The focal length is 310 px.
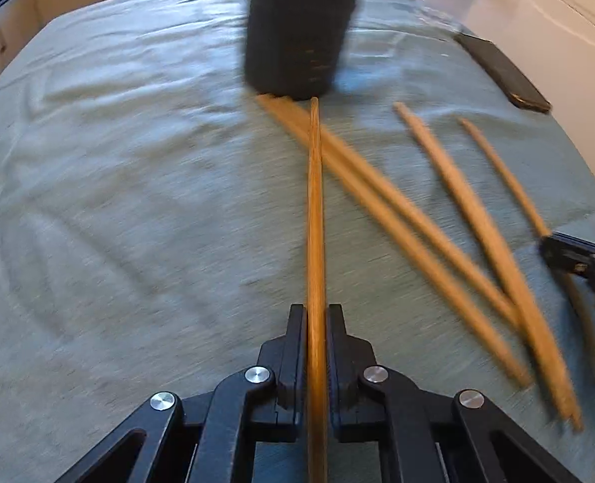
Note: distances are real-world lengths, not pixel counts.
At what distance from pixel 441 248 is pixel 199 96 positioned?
184 millimetres

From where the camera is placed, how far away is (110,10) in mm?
282

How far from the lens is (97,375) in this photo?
0.105m

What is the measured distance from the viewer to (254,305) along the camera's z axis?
0.428 feet

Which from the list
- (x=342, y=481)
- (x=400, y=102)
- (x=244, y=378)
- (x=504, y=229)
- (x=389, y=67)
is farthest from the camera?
(x=389, y=67)

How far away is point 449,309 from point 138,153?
0.636 feet

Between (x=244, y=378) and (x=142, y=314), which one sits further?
(x=142, y=314)

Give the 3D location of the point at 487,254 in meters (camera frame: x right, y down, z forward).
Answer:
(0.110, 0.008, 0.155)

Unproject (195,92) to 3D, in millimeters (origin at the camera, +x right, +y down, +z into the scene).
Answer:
(-75, -106, 194)

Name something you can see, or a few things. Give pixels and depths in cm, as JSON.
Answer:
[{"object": "chopstick", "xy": [315, 221], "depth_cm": 15.1}]

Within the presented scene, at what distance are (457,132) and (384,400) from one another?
214 millimetres

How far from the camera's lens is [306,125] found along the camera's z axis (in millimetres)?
185

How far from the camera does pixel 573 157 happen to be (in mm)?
231

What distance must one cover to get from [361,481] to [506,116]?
0.320 m

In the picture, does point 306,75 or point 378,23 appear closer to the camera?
point 306,75

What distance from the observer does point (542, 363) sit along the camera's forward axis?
0.117 m

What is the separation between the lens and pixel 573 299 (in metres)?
0.144

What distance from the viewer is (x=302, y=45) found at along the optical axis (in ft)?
0.524
